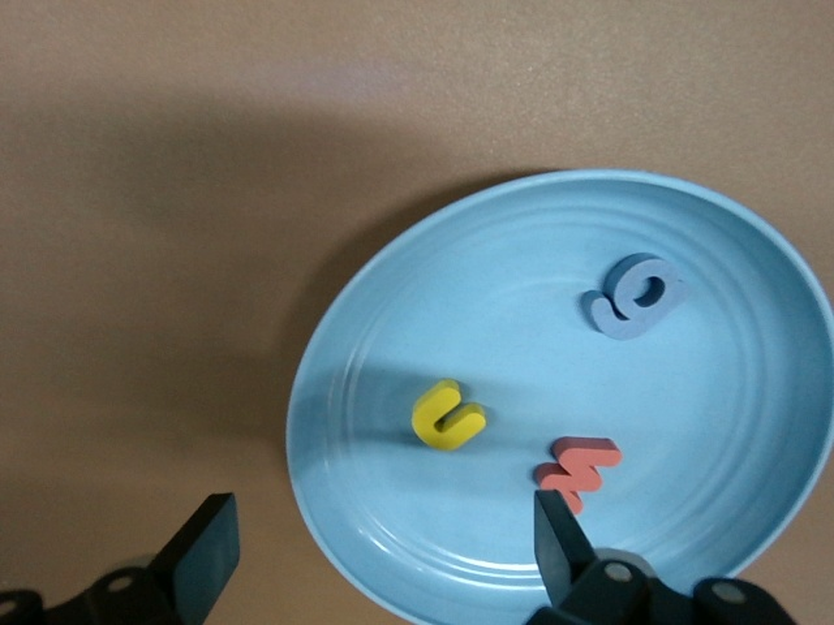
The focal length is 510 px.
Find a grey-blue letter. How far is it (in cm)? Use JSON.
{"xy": [636, 296], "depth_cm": 18.1}
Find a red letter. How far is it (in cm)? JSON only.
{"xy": [576, 466], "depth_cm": 20.0}
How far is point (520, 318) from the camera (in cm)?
18.4
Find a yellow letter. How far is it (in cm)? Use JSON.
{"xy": [447, 414], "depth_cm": 19.6}
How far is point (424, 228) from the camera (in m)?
0.147
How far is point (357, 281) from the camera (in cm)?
15.2
